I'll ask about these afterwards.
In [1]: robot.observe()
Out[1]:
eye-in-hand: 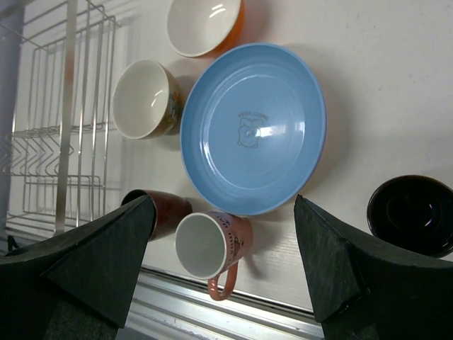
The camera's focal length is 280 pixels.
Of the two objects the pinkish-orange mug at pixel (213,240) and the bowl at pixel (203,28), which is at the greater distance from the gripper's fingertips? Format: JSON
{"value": "bowl"}

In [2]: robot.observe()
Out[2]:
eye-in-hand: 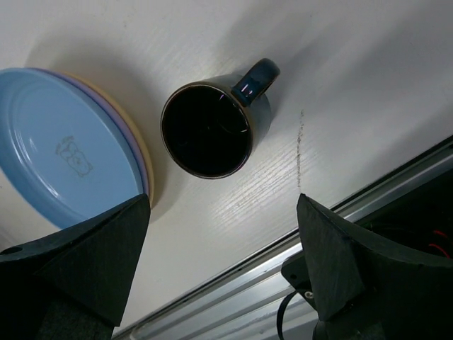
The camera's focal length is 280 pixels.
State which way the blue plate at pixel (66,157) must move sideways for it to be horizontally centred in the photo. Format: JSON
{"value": "right"}

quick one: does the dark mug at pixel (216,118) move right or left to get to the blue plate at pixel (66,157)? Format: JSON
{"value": "left"}

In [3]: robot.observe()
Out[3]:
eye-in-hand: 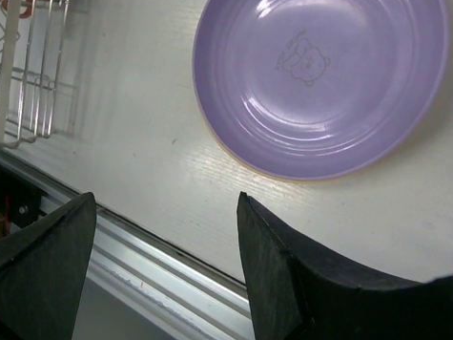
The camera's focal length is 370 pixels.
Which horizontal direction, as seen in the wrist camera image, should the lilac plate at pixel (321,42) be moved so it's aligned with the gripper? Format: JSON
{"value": "left"}

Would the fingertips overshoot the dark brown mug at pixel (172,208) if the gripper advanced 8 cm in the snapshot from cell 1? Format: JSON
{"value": false}

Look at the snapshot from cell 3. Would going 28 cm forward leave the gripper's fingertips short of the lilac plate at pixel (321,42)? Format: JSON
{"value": false}

